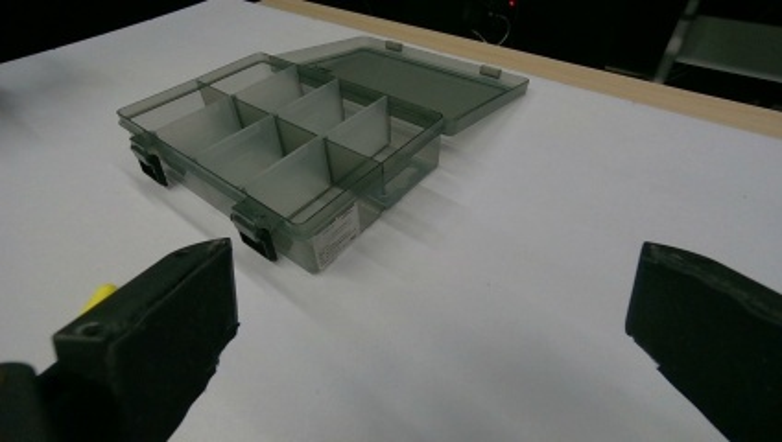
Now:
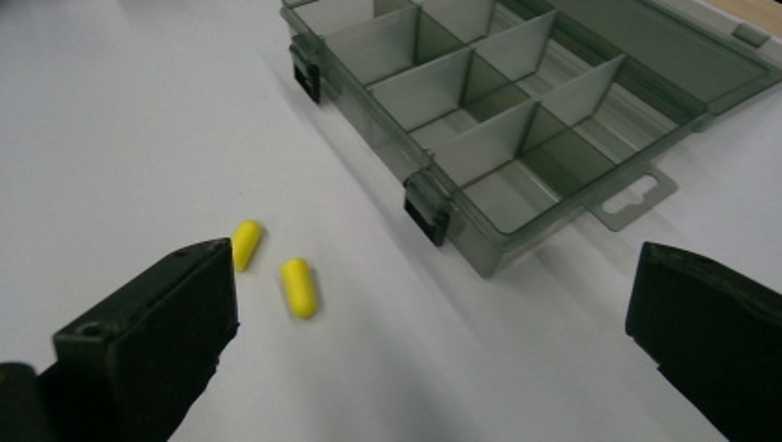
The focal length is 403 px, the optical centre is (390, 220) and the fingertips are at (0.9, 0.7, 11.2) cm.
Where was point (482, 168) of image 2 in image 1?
[302, 197]
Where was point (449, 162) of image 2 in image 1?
[261, 193]
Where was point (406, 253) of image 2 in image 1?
[250, 274]
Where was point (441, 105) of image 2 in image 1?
[266, 162]
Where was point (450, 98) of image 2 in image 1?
[274, 155]
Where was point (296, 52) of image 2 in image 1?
[136, 149]
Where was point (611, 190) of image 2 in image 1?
[382, 180]
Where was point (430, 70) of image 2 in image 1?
[245, 136]
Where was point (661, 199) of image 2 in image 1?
[420, 179]
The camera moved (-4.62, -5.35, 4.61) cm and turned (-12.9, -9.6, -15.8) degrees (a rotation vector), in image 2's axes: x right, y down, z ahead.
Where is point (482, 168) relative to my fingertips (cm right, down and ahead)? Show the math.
Match in image 1: (302, 197)
Lens distortion: small
Without the rotation = (302, 197) rotated by (12.9, 9.6, 15.8) degrees = (390, 91)
Parallax in x = 390 - 482 = -92 px
Pixels from centre = 390 - 390 = 0 px
Depth = (focal length * move right - pixels from centre * move ahead) / parallax = (403 * (-4.62) - 0 * 4.61) / (-92) = (-1861.86 - 0) / (-92) = -1861.86 / (-92) = 20.2 cm
Right of the camera = (x - centre x) * depth / focal length = (482 - 390) * 20.2 / 403 = 4.6 cm
Down from the camera = (y - centre y) * depth / focal length = (168 - 220) * 20.2 / 403 = -2.6 cm
Offset = (right, down, depth) - fingertips = (4.6, -2.6, 20.2) - (0.9, 0.7, 11.2) = (3.7, -3.3, 9.0) cm
Would the fingertips close on that exact spot? no
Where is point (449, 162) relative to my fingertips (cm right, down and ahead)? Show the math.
Match in image 1: (261, 193)
Lens distortion: small
Without the rotation = (261, 193) rotated by (12.9, 9.6, 15.8) degrees = (352, 77)
Parallax in x = 352 - 449 = -97 px
Pixels from centre = 352 - 390 = -38 px
Depth = (focal length * move right - pixels from centre * move ahead) / parallax = (403 * (-4.62) - (-38) * 4.61) / (-97) = (-1861.86 - (-175.18)) / (-97) = -1686.68 / (-97) = 17.4 cm
Right of the camera = (x - centre x) * depth / focal length = (449 - 390) * 17.4 / 403 = 2.5 cm
Down from the camera = (y - centre y) * depth / focal length = (162 - 220) * 17.4 / 403 = -2.5 cm
Offset = (right, down, depth) - fingertips = (2.5, -2.5, 17.4) - (0.9, 0.7, 11.2) = (1.6, -3.2, 6.2) cm
Would the fingertips close on that exact spot? no
